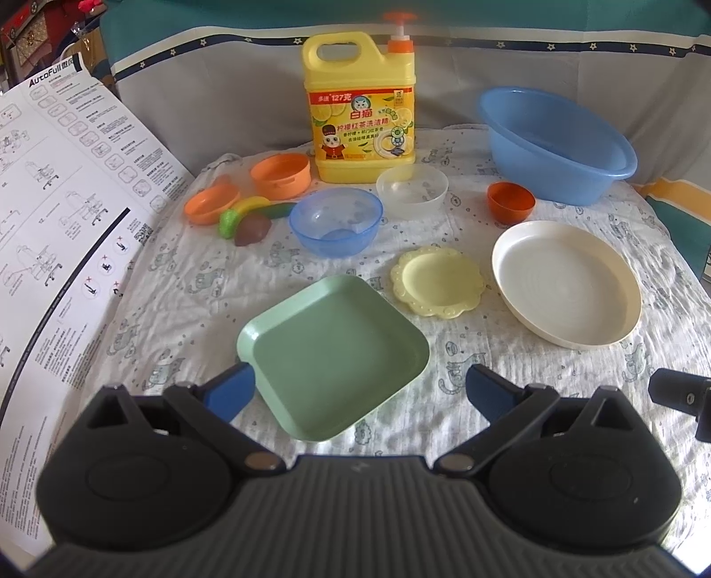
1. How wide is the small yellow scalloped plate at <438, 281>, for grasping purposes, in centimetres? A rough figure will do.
10 centimetres
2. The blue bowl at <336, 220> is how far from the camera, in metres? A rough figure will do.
About 0.41 metres from the camera.
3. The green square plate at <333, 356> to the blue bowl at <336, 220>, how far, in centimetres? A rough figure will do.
Estimated: 19 centimetres.
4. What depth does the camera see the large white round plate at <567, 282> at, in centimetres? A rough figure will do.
Approximately 32 centimetres.
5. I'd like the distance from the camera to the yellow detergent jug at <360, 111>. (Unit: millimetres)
Roughly 396 millimetres from the viewpoint.
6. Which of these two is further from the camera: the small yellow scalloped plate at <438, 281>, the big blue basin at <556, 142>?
I think the big blue basin.
